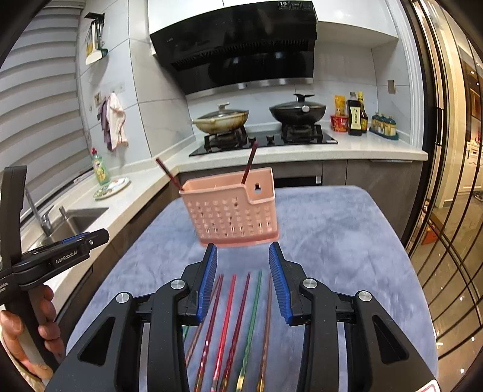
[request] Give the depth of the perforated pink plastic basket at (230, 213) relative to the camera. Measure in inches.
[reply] Maybe 14.5 inches.
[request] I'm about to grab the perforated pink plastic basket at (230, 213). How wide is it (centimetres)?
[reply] roughly 17.7 centimetres
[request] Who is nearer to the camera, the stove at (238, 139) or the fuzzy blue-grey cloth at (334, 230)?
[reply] Going with the fuzzy blue-grey cloth.
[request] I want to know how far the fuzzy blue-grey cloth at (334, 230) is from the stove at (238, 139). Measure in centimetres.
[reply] Just about 77.2 centimetres.
